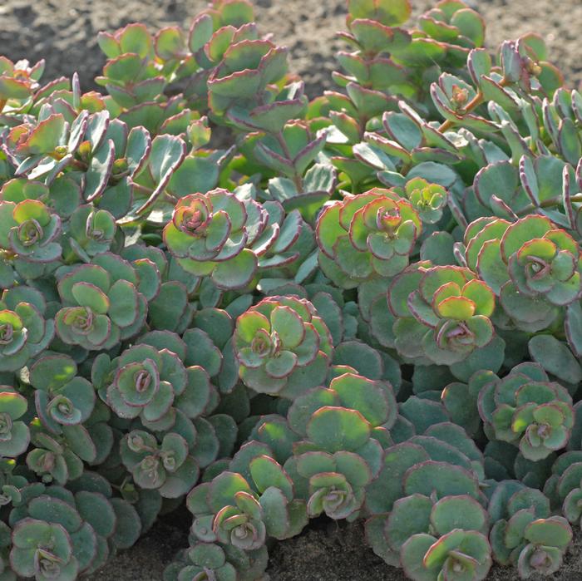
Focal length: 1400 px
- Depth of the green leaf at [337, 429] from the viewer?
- 52.9 cm
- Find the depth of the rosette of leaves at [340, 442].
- 53.0 cm
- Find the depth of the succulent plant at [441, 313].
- 54.7 cm
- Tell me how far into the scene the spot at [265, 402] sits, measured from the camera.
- 61.1 cm
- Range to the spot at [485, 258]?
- 55.9 cm
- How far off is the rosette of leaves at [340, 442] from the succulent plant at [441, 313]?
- 6.5 cm
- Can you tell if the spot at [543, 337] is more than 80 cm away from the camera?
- No
